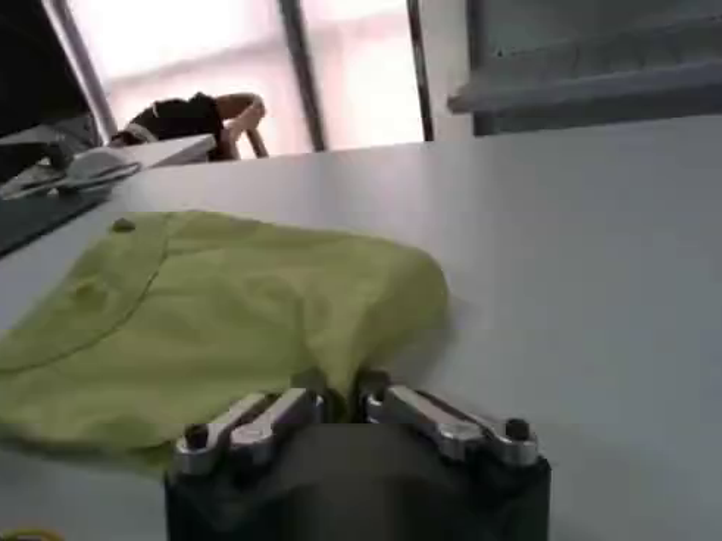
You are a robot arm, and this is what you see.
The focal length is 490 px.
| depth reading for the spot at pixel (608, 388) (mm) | 199 |
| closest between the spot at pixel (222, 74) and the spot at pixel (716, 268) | spot at pixel (716, 268) |
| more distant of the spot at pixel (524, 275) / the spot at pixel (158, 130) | spot at pixel (158, 130) |
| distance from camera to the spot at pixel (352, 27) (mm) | 1687 |
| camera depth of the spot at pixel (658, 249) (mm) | 281 |
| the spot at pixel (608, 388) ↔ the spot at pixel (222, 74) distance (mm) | 2140 |
